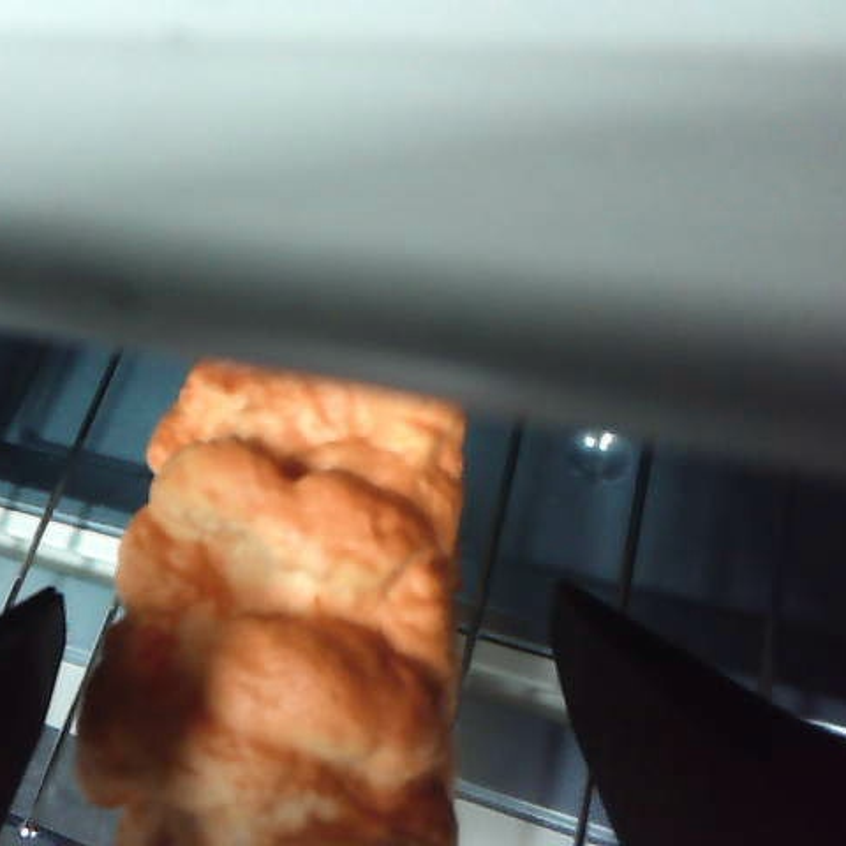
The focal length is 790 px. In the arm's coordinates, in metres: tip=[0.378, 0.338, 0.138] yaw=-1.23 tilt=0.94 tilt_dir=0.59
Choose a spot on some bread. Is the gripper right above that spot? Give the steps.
Bread: at (270, 691)
Spot straight below the gripper: (312, 611)
Gap right in the image: about 0.001 m
Gap up in the image: about -0.016 m
Image right, in the arm's axes = (cos(yaw), sin(yaw)) = (cos(-1.23), sin(-1.23)) = (0.334, -0.942)
Image up, in the arm's axes = (-sin(yaw), cos(yaw)) = (0.942, 0.334)
Move = gap right * image right + gap up * image up = 0.001 * (0.334, -0.942) + (-0.016) * (0.942, 0.334) = (-0.015, -0.006) m
Goal = tip + move = (0.378, 0.338) + (-0.015, -0.006) = (0.363, 0.332) m
Distance to move = sqrt((-0.015)^2 + (-0.006)^2) = 0.016 m
Lined up (within 0.02 m)? 0.016 < 0.02, so yes
